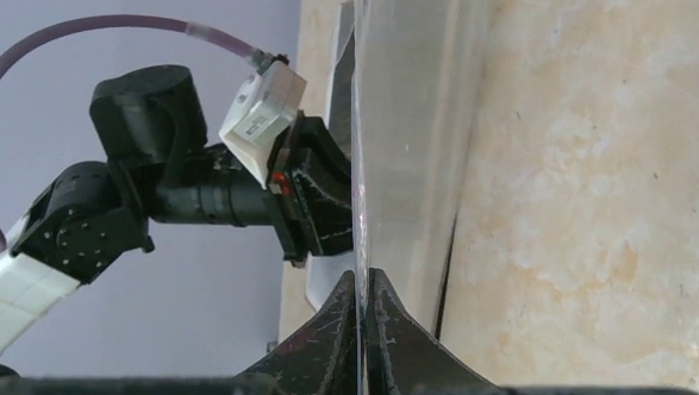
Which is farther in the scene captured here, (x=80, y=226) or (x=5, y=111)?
(x=5, y=111)

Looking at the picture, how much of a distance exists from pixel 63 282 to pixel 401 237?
0.263m

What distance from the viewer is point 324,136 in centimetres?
38.4

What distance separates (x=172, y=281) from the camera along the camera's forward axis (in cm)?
88.3

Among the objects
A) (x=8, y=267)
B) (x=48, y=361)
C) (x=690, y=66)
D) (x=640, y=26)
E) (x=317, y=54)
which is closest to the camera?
(x=690, y=66)

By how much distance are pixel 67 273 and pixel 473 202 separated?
1.005ft

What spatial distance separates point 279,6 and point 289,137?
63.4 centimetres

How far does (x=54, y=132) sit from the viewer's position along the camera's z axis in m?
0.807

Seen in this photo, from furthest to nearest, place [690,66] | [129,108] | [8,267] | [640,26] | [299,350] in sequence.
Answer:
1. [8,267]
2. [129,108]
3. [640,26]
4. [690,66]
5. [299,350]

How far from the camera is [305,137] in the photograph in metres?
0.368

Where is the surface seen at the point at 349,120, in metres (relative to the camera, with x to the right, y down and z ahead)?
(0.001, -0.092, 0.626)

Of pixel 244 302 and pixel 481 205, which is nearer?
pixel 481 205

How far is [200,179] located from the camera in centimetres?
38.1

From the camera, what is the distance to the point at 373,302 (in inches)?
4.50

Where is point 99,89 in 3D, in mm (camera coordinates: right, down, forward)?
(-168, -72, 357)

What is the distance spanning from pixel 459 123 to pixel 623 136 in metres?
0.153

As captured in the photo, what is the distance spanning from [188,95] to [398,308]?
29.6cm

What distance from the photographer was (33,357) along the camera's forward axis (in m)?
0.817

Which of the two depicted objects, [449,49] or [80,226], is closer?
[80,226]

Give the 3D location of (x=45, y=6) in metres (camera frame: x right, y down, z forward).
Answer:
(-0.450, -0.284, 0.790)

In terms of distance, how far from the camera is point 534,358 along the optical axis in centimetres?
31.1

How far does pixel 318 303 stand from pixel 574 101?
47.6cm

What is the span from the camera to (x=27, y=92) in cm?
79.1
